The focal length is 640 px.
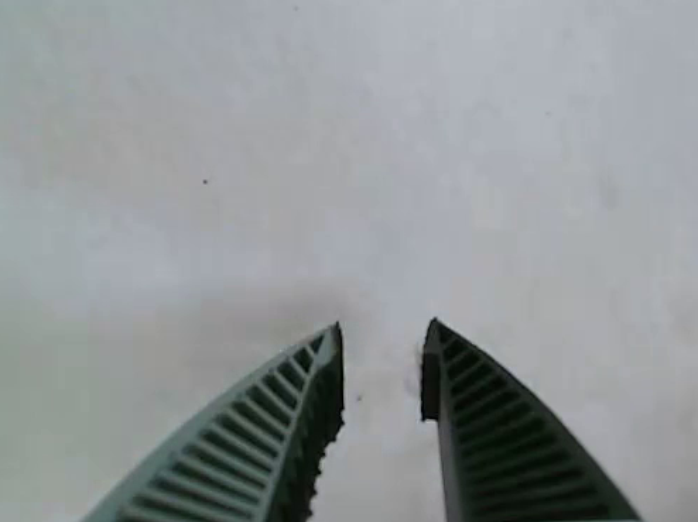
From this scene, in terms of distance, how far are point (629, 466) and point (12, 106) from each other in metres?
0.182

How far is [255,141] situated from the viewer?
0.149m

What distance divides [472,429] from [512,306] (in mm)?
63

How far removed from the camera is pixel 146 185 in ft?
0.500

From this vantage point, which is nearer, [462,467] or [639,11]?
[462,467]

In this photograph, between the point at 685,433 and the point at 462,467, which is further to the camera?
the point at 685,433

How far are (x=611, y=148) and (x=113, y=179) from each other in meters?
0.118

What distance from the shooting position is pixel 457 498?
96 millimetres

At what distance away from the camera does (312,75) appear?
5.68 inches

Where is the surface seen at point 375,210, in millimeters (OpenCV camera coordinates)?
(6, -12, 155)

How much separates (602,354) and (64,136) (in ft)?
0.471

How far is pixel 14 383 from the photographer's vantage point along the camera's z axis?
16.8 centimetres

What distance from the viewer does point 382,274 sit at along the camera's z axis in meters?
0.161

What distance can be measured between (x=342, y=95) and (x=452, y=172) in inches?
1.26

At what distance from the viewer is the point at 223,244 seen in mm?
157

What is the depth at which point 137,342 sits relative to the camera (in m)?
0.165

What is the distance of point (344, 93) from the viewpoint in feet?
0.478

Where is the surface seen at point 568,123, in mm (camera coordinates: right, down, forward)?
(52, -33, 149)

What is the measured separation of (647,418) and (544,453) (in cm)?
9.3

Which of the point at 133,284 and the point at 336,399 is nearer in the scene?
the point at 336,399

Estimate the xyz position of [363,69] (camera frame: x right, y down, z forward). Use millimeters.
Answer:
(3, -44, 144)
